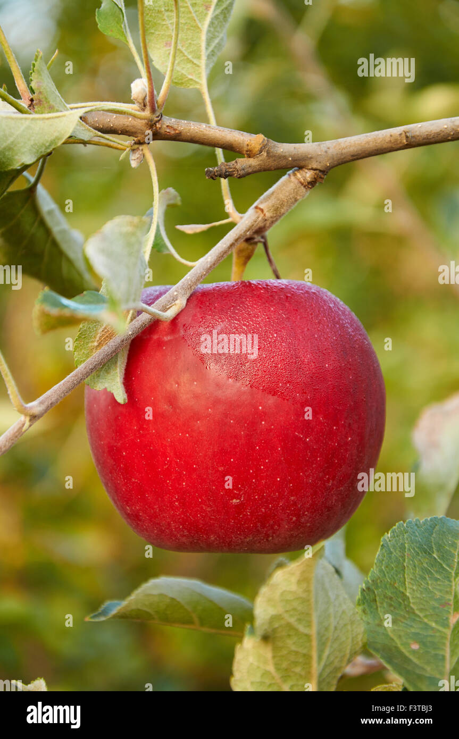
Based on the photo, the length of the leaf stem at (220, 158) is estimated at 0.041 metres.
Based on the photo, the length of the thin twig at (155, 201) is estimated at 0.029 metres.
The camera's distance to the leaf stem at (220, 158) comes out to 0.304 metres.
To fit around the red apple, the fingers should spread 0.080 metres.
Taking depth into account, the thin twig at (155, 201) and the leaf stem at (220, 158) are 0.045 metres apart.
